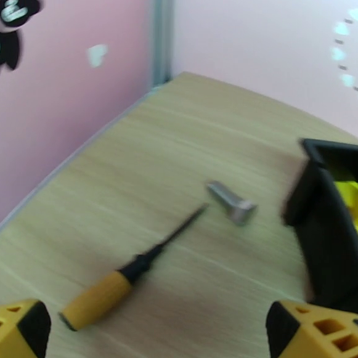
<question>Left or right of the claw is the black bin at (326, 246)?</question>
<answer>right</answer>
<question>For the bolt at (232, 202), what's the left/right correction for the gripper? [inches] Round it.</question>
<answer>3in to the right</answer>
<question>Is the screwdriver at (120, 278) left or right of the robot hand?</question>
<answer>left</answer>
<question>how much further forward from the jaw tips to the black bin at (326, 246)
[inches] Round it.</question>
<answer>approx. 3in</answer>
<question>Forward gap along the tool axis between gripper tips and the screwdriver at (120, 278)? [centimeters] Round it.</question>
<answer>approx. 7cm</answer>
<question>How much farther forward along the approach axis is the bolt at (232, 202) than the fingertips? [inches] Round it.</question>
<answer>approx. 5in</answer>
